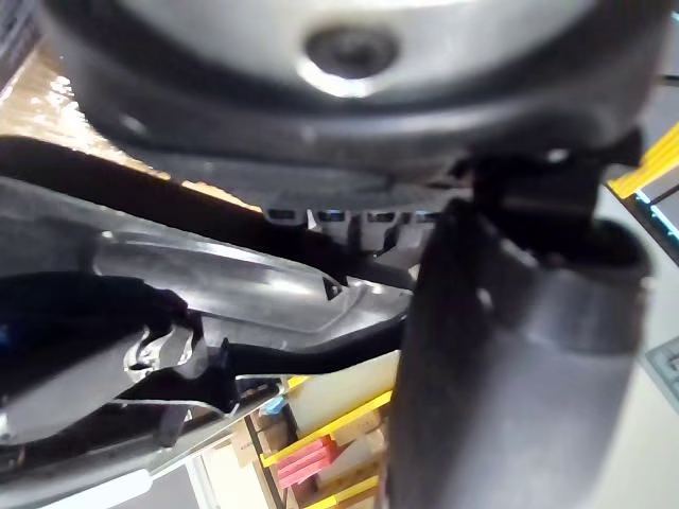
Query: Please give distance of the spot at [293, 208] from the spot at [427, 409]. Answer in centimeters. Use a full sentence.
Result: A straight line from the spot at [293, 208] to the spot at [427, 409] would be 5.3 cm long.
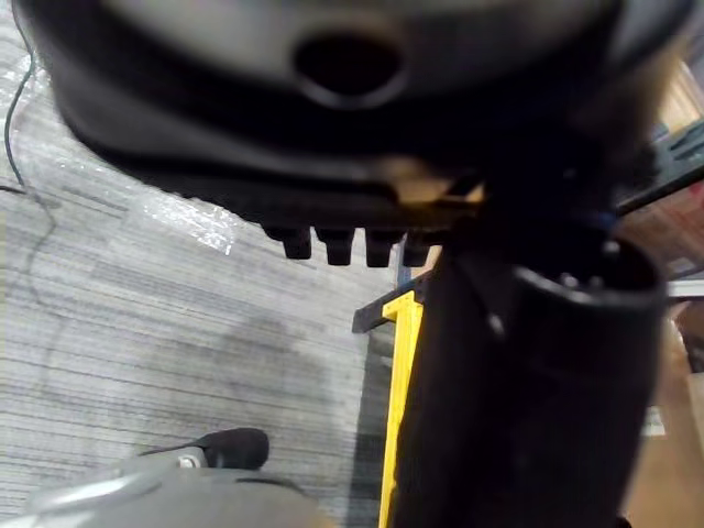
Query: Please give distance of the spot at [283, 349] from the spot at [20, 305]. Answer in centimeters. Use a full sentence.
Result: A straight line from the spot at [283, 349] to the spot at [20, 305] would be 38.4 cm long.
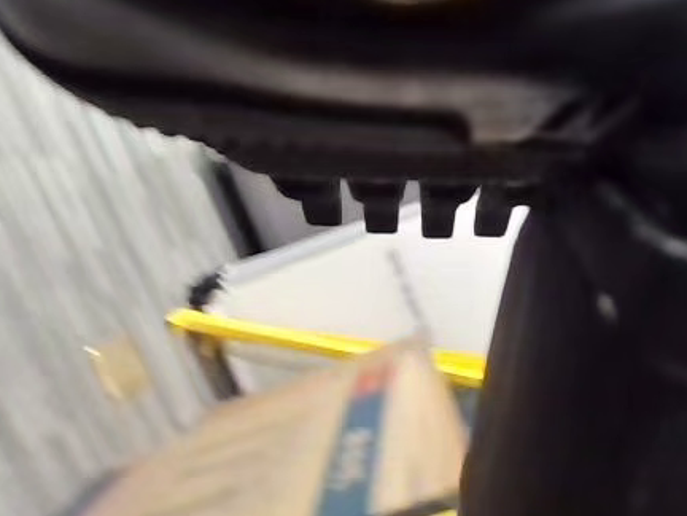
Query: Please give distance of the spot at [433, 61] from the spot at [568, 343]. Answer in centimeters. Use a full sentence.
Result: A straight line from the spot at [433, 61] to the spot at [568, 343] would be 3.1 cm long.
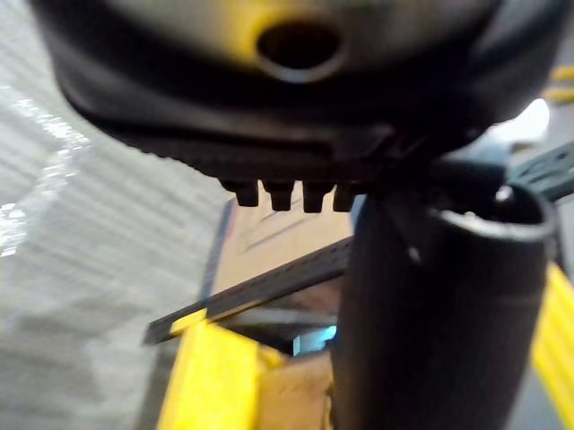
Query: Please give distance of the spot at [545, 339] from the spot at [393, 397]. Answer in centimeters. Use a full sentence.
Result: A straight line from the spot at [545, 339] to the spot at [393, 397] would be 20.4 cm long.
